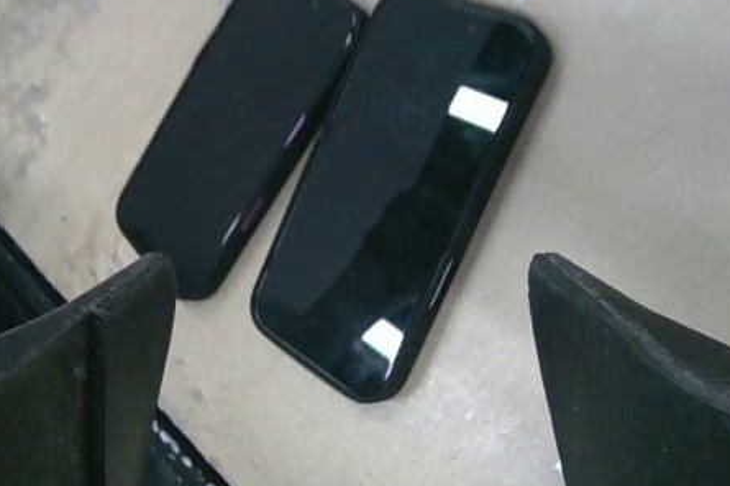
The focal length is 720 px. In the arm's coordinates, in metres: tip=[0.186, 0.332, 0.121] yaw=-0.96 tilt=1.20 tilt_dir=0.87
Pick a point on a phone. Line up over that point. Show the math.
Phone: at (450, 68)
Spot straight below the gripper: (541, 302)
Error right in the picture ~ -0.024 m
Error up in the picture ~ 0.085 m
Picture right, in the arm's axes = (cos(yaw), sin(yaw)) = (cos(-0.96), sin(-0.96)) = (0.574, -0.819)
Picture up, in the arm's axes = (-sin(yaw), cos(yaw)) = (0.819, 0.574)
Move = error right * picture right + error up * picture up = -0.024 * (0.574, -0.819) + 0.085 * (0.819, 0.574) = (0.056, 0.068) m
Target = tip + move = (0.186, 0.332) + (0.056, 0.068) = (0.242, 0.400) m
Distance to move = sqrt(0.056**2 + 0.068**2) = 0.088 m
Lined up already (within 0.02 m)? 0.088 >= 0.02, so no
